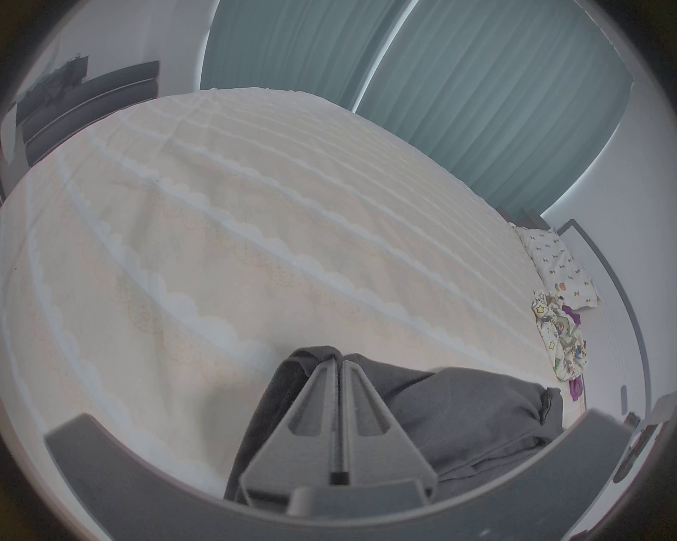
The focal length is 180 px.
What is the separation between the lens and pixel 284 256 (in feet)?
0.464

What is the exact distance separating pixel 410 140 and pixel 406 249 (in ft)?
4.391

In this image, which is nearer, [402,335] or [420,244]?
[402,335]

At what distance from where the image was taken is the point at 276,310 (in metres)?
0.116

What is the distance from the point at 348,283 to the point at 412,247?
0.393ft

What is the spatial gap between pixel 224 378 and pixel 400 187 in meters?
0.385

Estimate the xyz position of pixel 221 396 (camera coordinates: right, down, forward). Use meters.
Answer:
(-0.062, 0.067, 0.075)

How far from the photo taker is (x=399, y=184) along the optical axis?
33.9 cm

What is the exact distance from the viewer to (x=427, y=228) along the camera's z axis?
27.7 centimetres

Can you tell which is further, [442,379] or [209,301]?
[442,379]

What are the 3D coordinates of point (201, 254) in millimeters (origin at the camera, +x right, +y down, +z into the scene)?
(-99, -12, 113)

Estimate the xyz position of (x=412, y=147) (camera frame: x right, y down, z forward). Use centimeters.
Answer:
(40.2, -66.6, 82.6)

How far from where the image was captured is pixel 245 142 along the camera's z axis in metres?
0.220

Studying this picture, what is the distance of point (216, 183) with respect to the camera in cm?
15.4

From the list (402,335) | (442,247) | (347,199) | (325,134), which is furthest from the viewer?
(325,134)

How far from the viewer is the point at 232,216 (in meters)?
0.142

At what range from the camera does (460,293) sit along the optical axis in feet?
0.712

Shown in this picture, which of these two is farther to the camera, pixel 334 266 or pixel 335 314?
pixel 334 266

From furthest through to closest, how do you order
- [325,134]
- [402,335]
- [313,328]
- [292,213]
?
[325,134]
[292,213]
[402,335]
[313,328]

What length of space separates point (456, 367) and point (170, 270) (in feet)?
0.810

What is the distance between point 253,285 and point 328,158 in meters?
0.262

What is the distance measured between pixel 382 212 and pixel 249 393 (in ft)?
0.794

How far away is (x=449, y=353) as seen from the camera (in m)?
0.154
